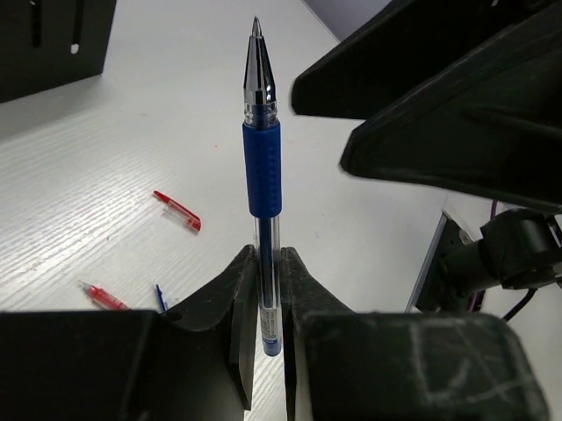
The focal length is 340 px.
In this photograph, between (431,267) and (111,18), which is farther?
(431,267)

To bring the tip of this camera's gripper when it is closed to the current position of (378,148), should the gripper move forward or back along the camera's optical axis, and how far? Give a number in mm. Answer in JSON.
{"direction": "back", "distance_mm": 57}

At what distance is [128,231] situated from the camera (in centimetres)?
27.3

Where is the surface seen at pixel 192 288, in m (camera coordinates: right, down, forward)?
(-0.074, 0.060, 0.281)

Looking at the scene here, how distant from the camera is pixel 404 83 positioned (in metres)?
0.139

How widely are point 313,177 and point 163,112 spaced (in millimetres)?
183

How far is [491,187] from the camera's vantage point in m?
0.106

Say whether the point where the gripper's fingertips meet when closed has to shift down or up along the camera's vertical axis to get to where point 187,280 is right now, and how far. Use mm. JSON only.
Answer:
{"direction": "down", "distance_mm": 37}

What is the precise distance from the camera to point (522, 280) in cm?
37.7

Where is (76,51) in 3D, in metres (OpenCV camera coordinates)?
(-0.167, -0.132, 0.274)

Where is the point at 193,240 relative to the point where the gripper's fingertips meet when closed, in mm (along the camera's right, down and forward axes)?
(-73, 6, 151)

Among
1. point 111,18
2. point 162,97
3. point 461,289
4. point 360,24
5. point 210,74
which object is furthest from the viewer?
point 360,24

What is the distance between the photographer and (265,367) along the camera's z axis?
285 millimetres

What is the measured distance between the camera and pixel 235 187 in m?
0.350

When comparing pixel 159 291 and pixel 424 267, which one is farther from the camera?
pixel 424 267

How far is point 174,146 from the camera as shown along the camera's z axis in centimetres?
33.1

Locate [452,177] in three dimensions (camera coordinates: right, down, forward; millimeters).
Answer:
(52, -12, 104)

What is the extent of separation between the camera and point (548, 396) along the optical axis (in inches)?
18.97

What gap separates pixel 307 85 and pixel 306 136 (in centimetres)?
32.5

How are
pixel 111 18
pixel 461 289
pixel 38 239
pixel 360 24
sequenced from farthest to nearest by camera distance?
pixel 360 24
pixel 461 289
pixel 111 18
pixel 38 239

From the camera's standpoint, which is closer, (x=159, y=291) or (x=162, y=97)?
(x=159, y=291)

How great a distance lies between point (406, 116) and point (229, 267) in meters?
0.071

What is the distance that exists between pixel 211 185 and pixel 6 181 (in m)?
0.157

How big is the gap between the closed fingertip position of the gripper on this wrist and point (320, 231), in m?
0.241

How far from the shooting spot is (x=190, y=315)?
0.245 feet

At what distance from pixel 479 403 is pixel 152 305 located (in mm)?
263

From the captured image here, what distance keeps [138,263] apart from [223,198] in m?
0.103
